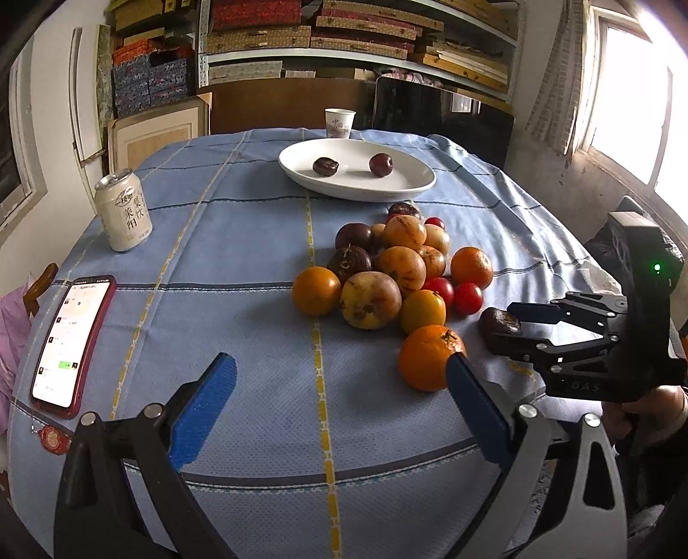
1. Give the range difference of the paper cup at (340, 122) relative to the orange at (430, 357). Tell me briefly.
By about 37.8cm.
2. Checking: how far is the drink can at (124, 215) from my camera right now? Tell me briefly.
Roughly 21.7cm from the viewpoint.
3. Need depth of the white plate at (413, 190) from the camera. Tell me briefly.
Approximately 32.3cm.
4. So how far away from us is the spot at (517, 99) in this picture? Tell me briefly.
Roughly 115.9cm.
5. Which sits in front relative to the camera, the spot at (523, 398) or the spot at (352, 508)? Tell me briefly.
The spot at (352, 508) is closer.
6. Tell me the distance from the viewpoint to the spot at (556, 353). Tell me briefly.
The camera is 12.7cm from the spot at (556, 353).
